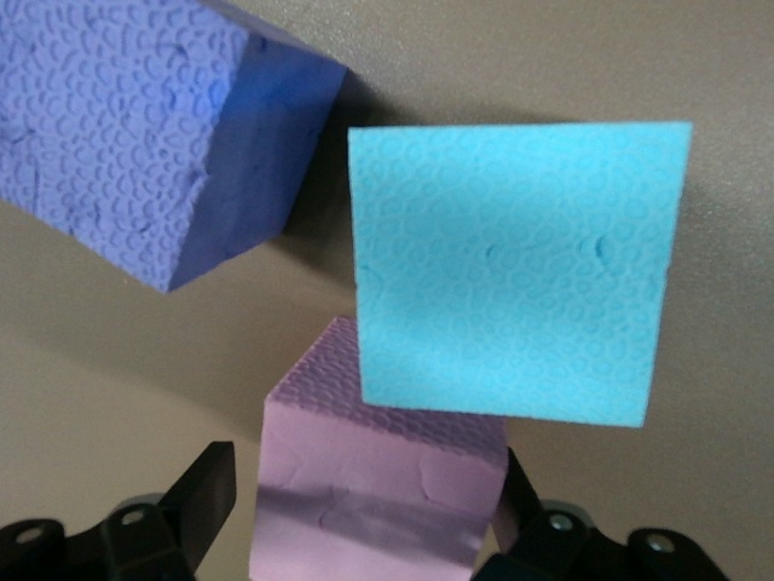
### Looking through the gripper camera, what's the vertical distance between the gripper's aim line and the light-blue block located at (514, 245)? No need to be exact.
Up by 8 centimetres.

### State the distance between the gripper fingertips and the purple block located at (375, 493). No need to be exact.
5 centimetres.

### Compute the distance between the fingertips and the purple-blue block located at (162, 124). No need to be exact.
13 centimetres.

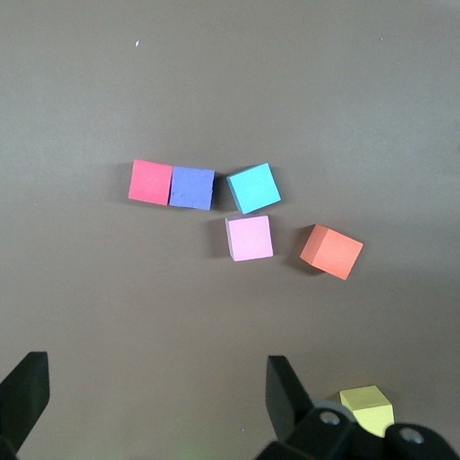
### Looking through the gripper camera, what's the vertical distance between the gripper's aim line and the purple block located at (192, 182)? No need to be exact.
Up by 10 centimetres.

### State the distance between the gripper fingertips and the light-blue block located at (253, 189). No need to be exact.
42 centimetres.

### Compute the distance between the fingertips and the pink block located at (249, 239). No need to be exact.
42 centimetres.

